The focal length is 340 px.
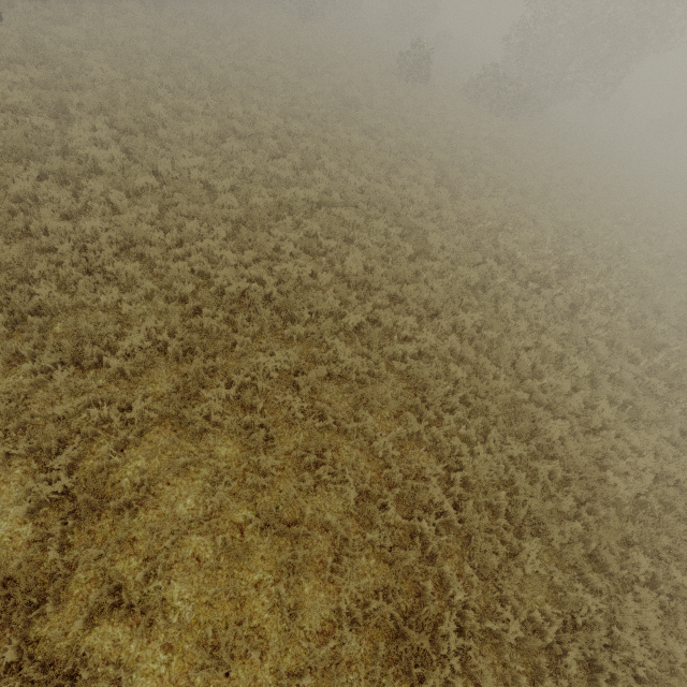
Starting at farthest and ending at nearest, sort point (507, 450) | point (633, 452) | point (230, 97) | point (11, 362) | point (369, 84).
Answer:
1. point (369, 84)
2. point (230, 97)
3. point (633, 452)
4. point (507, 450)
5. point (11, 362)

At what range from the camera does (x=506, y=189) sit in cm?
1705

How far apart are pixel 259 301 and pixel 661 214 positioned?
1103 inches

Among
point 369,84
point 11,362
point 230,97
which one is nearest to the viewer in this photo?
point 11,362

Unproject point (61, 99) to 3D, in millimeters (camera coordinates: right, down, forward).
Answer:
(-9171, -7948, 11180)

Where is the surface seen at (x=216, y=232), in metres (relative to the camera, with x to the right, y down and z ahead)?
(-3.47, -3.03, 9.36)

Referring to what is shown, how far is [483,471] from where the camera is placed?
21.7 ft

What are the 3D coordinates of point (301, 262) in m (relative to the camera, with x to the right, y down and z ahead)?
(-1.19, -2.28, 9.66)

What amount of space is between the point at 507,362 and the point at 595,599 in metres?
5.16

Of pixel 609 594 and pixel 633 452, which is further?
pixel 633 452

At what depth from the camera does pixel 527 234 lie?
1433 centimetres

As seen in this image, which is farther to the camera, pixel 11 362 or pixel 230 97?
pixel 230 97

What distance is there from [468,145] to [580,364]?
16.7 metres

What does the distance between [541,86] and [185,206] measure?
34.4m

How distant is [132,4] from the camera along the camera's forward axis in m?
19.3

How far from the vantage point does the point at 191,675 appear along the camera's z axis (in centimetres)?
421

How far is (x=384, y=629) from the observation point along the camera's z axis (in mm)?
5148

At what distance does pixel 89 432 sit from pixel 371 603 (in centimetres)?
518

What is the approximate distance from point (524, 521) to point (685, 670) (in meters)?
3.25

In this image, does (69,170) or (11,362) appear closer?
(11,362)

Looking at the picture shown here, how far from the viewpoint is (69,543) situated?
189 inches

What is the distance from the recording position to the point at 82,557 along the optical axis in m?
4.53

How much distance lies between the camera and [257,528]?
18.1 feet
